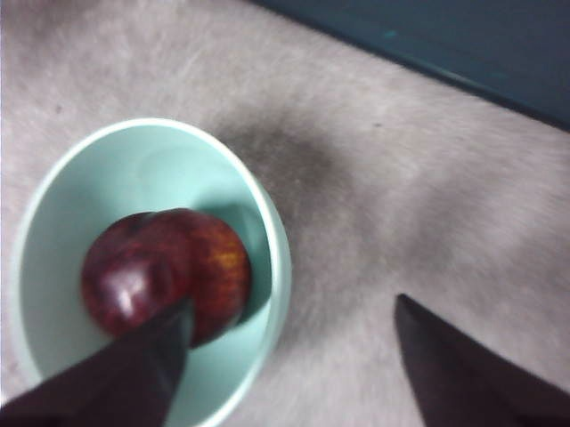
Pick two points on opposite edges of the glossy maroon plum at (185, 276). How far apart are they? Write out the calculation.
Real span ~ 6.6 cm
Edge pixels: (84, 262), (250, 286)
Apparent span = sqrt((250 - 84)**2 + (286 - 262)**2) = 168 px
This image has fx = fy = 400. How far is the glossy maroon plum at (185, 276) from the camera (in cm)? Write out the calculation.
Distance = focal length * real span / apparent span = 400 * 6.6 / 168 = 15.7 cm
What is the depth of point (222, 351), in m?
0.179
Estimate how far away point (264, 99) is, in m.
0.202
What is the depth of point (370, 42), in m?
0.181
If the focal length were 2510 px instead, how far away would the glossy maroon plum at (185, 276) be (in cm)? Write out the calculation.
Distance = focal length * real span / apparent span = 2510 * 6.6 / 168 = 98.6 cm
